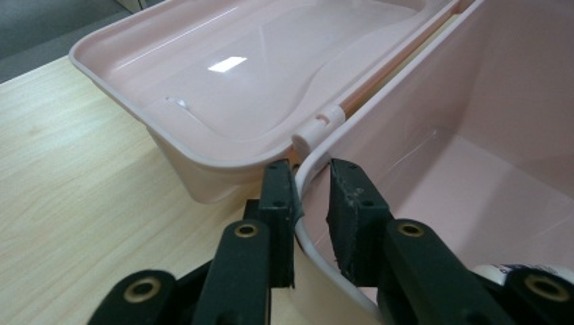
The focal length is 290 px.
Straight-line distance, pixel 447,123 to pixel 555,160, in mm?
approx 79 millimetres
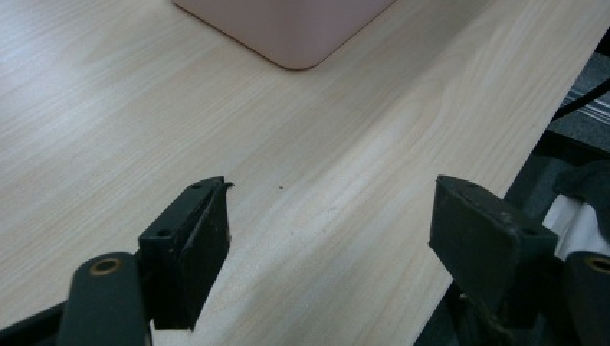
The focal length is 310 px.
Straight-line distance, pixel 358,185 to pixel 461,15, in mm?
approx 166 millimetres
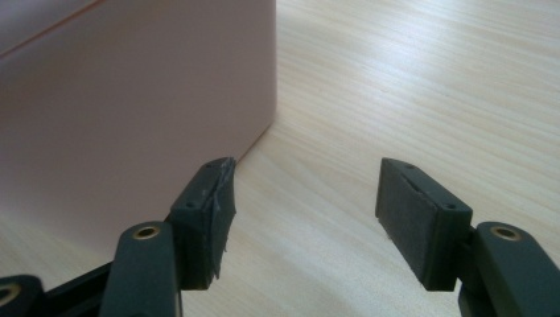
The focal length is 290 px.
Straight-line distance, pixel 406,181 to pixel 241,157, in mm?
approx 132 millimetres
